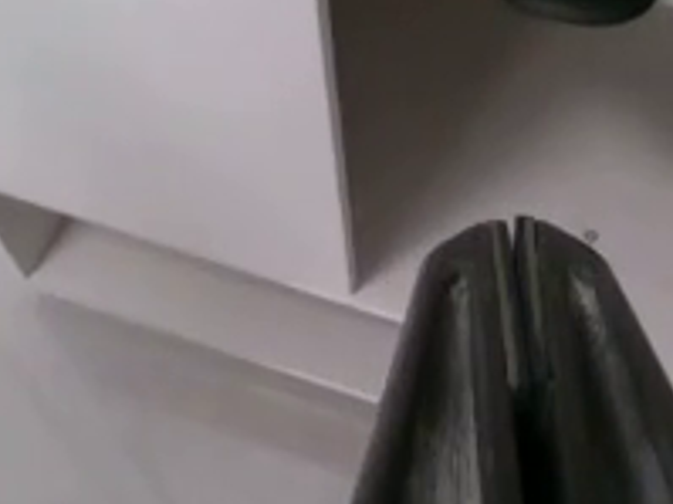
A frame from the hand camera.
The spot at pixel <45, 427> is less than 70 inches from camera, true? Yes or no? yes
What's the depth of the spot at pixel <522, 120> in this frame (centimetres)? Close to 78.6 centimetres.
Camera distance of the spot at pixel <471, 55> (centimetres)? Its depth is about 82.5 centimetres.
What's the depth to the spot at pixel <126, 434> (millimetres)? That's 849 millimetres.
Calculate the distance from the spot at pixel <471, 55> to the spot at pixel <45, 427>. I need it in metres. It's about 0.429 metres.
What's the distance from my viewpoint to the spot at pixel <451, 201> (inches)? Looks like 29.5 inches.
